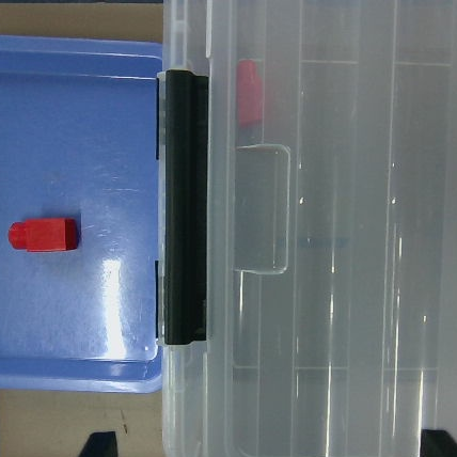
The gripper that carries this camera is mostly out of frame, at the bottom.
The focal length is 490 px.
Give me the range from the camera to the red block at 36,235. (in metres) A rough figure will do. Approximately 0.46 m.
Is the red block at 36,235 found on the right side of the jaws from the camera's view? Yes or no? no
How far do you have to raise or lower the gripper, in its own frame, to point straight at the red block at 36,235? (in metres) A rough figure will do. The red block at 36,235 is 0.05 m up.
